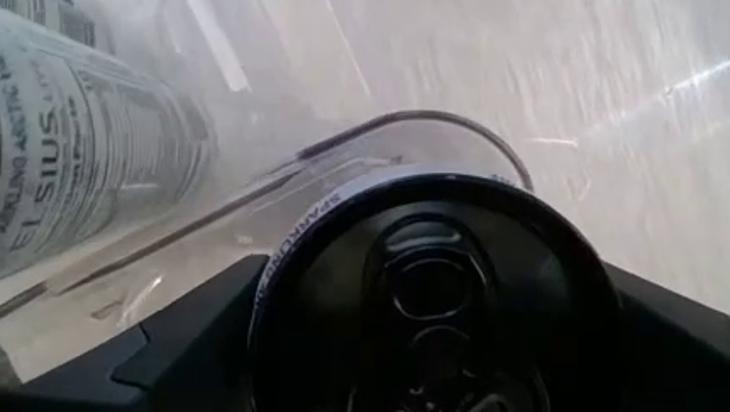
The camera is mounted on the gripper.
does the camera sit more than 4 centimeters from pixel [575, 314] Yes
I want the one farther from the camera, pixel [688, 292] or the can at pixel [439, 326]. Pixel [688, 292] is further away.
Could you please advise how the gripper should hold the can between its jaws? Please grip it firmly but gently around its sides, so that it neither slips nor gets dented.
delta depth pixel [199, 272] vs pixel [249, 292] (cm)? Close to 16 centimeters.
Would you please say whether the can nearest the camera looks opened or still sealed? It looks still sealed, with its pull tab lying flat against the lid.
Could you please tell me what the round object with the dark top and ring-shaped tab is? It is a drink can with a pull tab on its dark lid.
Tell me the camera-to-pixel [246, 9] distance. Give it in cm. Its depth is about 23 centimeters.
